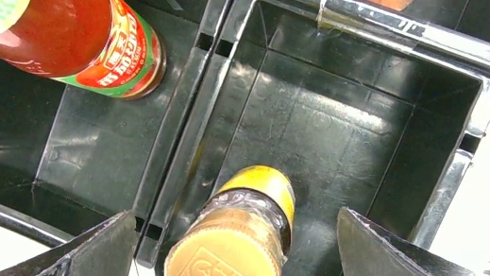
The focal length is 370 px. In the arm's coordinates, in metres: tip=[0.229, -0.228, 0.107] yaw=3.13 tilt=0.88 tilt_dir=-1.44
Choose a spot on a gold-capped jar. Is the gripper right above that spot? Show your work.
Gold-capped jar: pixel (225, 267)
Where the gripper would land: (235, 219)
Offset right in the image ≈ 0.008 m, ignoring height (the point only appears left of the landing spot because of the viewpoint)
Offset up in the image ≈ -0.003 m
Image right, in the arm's axes = (cos(yaw), sin(yaw)) = (cos(3.13), sin(3.13)) = (-1.000, 0.012)
Image up, in the arm's axes = (-sin(yaw), cos(yaw)) = (-0.012, -1.000)
Move = offset right × image right + offset up × image up = 0.008 × (-1.000, 0.012) + (-0.003) × (-0.012, -1.000) = (-0.008, 0.003) m
New position = tip + move = (0.229, -0.228) + (-0.008, 0.003) = (0.221, -0.225) m
Distance to move = √((-0.008)² + 0.003²) = 0.009 m
Lined up (within 0.02 m)? 0.009 < 0.02, so yes
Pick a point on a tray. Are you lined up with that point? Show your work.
Tray: pixel (373, 129)
Where the gripper would land: (235, 219)
Offset right in the image ≈ 0.070 m
Offset up in the image ≈ 0.045 m
Image right, in the arm's axes = (cos(yaw), sin(yaw)) = (cos(3.13), sin(3.13)) = (-1.000, 0.012)
Image up, in the arm's axes = (-sin(yaw), cos(yaw)) = (-0.012, -1.000)
Move = offset right × image right + offset up × image up = 0.070 × (-1.000, 0.012) + 0.045 × (-0.012, -1.000) = (-0.071, -0.044) m
New position = tip + move = (0.229, -0.228) + (-0.071, -0.044) = (0.158, -0.272) m
Distance to move = √((-0.071)² + (-0.044)²) = 0.084 m
Lined up (within 0.02 m)? 0.084 ≥ 0.02, so no
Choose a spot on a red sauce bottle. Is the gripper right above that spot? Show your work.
Red sauce bottle: pixel (29, 2)
Where the gripper would land: (235, 219)
Offset right in the image ≈ -0.063 m
Offset up in the image ≈ 0.076 m
Image right, in the arm's axes = (cos(yaw), sin(yaw)) = (cos(3.13), sin(3.13)) = (-1.000, 0.012)
Image up, in the arm's axes = (-sin(yaw), cos(yaw)) = (-0.012, -1.000)
Move = offset right × image right + offset up × image up = -0.063 × (-1.000, 0.012) + 0.076 × (-0.012, -1.000) = (0.062, -0.077) m
New position = tip + move = (0.229, -0.228) + (0.062, -0.077) = (0.291, -0.305) m
Distance to move = √(0.062² + (-0.077)²) = 0.099 m
Lined up (within 0.02 m)? 0.099 ≥ 0.02, so no
